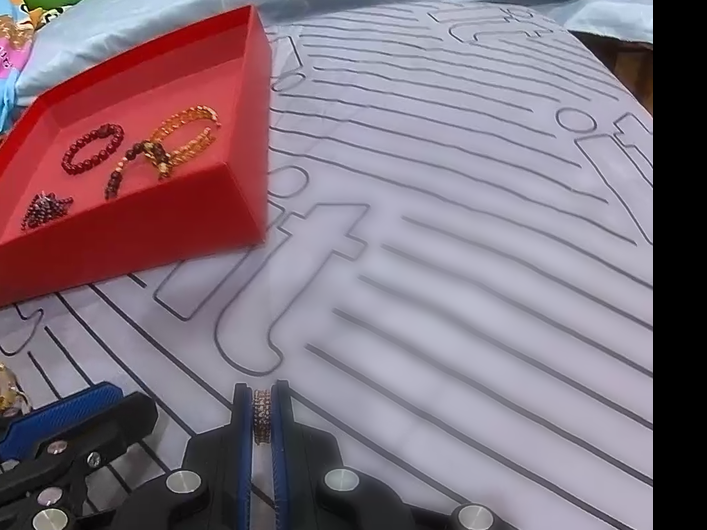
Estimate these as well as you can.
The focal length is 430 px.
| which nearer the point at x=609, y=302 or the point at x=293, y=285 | The point at x=609, y=302 |
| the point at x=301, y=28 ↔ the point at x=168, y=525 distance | 0.402 meters |
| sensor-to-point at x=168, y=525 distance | 0.060 meters |
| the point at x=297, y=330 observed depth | 0.172 meters |
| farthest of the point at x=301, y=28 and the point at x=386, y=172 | The point at x=301, y=28 |
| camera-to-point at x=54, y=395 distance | 0.177 meters |
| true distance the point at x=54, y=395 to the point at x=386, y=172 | 0.204 meters |
